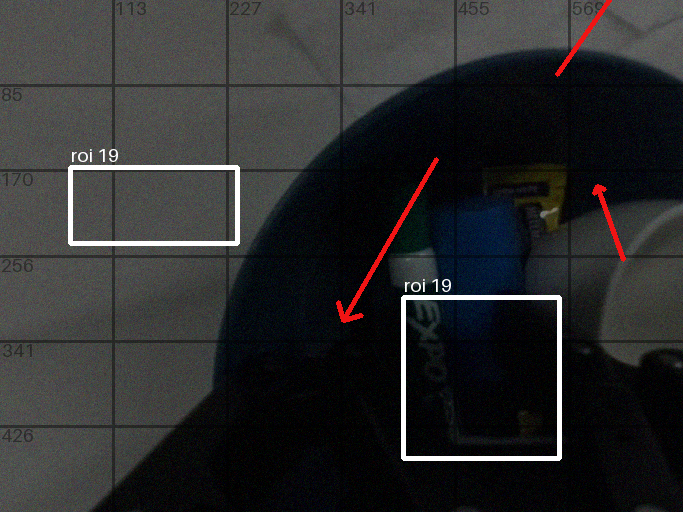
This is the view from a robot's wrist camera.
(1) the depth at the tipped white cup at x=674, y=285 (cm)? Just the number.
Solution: 16.4
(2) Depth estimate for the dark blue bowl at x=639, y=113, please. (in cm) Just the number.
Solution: 14.9
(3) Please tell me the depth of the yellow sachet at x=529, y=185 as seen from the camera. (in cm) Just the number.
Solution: 17.7
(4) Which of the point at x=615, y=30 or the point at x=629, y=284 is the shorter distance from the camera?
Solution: point at x=629, y=284
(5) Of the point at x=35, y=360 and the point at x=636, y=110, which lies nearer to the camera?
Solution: point at x=636, y=110
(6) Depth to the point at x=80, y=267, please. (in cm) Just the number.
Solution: 17.5
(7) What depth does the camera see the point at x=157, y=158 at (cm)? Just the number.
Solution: 17.1
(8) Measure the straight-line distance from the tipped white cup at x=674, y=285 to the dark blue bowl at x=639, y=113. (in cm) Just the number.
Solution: 5.6
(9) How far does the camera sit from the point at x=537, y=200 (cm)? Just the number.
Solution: 17.8
